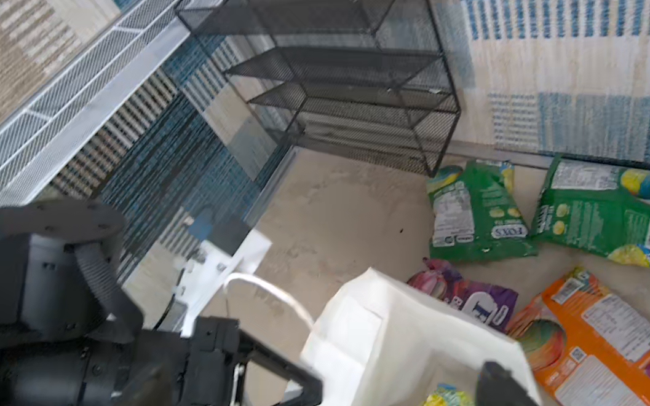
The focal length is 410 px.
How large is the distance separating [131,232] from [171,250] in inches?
3.58

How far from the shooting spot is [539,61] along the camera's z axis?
53.9 cm

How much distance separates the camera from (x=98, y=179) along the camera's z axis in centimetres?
65.1

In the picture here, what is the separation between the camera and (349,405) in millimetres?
322

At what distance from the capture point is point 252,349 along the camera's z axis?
29.8 cm

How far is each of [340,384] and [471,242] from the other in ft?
1.09

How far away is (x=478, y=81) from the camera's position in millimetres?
617

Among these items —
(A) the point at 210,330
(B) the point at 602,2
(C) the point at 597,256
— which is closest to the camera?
(A) the point at 210,330

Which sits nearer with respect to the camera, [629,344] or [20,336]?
[20,336]

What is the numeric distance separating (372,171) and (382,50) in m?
0.22

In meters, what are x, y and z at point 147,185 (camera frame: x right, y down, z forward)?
(-0.305, -0.031, 0.714)

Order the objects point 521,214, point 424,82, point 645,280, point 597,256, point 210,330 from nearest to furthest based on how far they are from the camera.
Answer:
point 210,330
point 645,280
point 597,256
point 521,214
point 424,82

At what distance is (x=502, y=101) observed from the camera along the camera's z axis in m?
0.62

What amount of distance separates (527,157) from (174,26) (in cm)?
57.4

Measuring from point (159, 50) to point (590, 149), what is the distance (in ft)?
2.11

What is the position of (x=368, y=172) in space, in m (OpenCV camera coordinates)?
(0.078, -0.055, 0.766)

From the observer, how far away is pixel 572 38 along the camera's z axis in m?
0.49

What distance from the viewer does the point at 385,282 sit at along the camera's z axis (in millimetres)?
333

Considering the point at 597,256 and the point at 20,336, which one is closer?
the point at 20,336

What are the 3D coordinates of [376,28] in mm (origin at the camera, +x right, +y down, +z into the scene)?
(53, -171, 416)

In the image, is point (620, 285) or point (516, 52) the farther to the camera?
point (516, 52)

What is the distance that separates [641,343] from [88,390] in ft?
1.65

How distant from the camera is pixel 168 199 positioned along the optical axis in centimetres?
75.2
